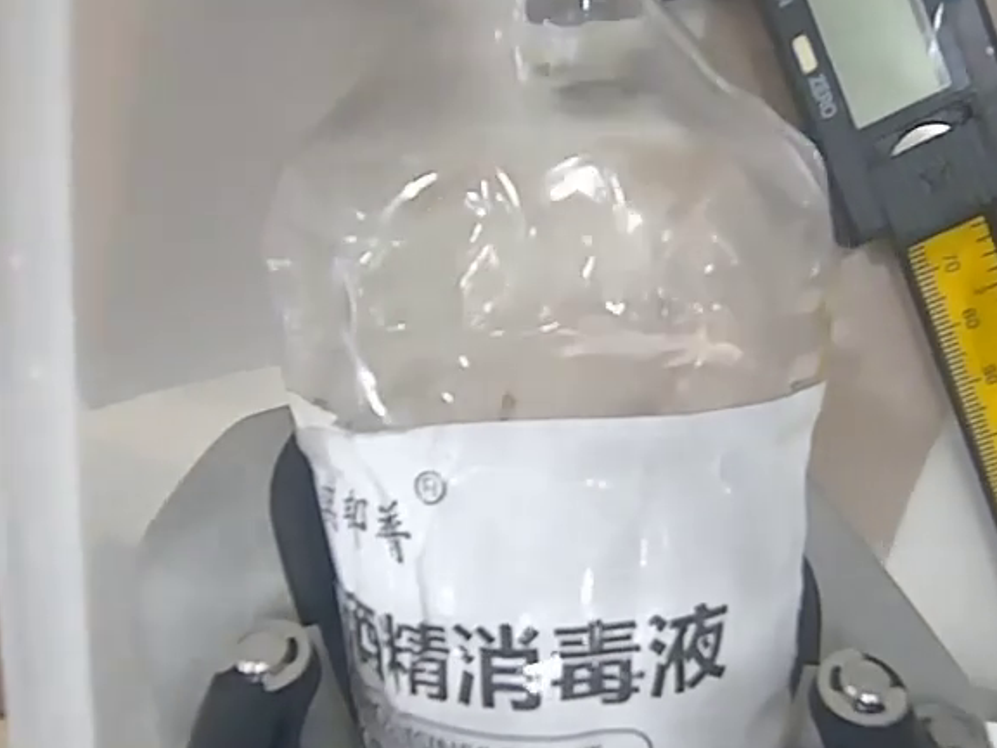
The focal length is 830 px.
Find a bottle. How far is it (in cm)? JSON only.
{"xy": [551, 255], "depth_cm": 8.2}
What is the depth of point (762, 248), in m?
0.087
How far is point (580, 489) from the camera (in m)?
0.083
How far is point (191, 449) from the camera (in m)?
0.185
